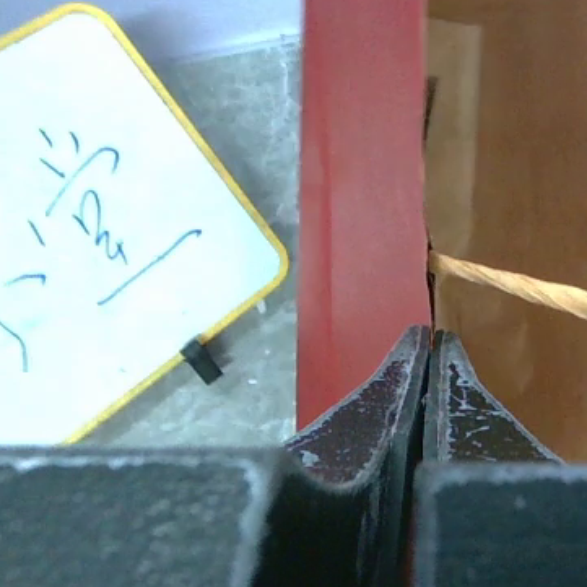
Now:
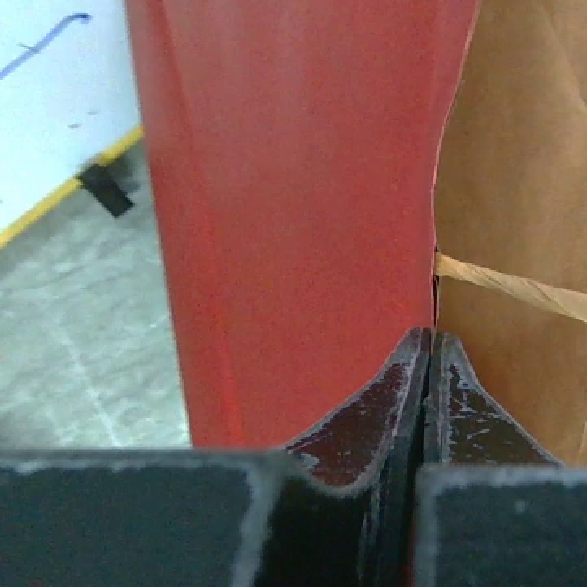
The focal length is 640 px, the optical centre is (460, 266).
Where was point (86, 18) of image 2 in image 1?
[199, 233]
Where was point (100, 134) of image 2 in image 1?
[201, 319]
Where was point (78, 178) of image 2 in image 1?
[182, 352]
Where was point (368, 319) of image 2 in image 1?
hidden
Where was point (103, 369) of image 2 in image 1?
hidden
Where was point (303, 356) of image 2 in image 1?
hidden
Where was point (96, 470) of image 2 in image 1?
on the gripper
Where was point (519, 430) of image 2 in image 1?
on the gripper
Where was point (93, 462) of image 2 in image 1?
on the gripper
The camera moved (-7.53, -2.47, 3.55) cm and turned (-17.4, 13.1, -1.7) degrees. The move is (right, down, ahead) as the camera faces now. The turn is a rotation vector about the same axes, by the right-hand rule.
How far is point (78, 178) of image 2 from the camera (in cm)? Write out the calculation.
Same point in image 1: (182, 352)
Lens distortion: small
With the camera's turn undone = (182, 352) rotated by (17.4, -13.1, 1.7) degrees = (-19, 141)
Shift in x = -19 - 78 = -97 px
Pixels from centre = -19 - 460 = -479 px
Depth = (focal length × move right - pixels from centre × move ahead) / shift = (640 × (-7.53) - (-479) × 3.55) / (-97) = (-4819.2 - (-1700.45)) / (-97) = -3118.75 / (-97) = 32.2 cm
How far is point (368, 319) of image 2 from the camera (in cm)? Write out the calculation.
Same point in image 1: hidden, so can't triangulate
Estimated depth ≈ 17.6 cm
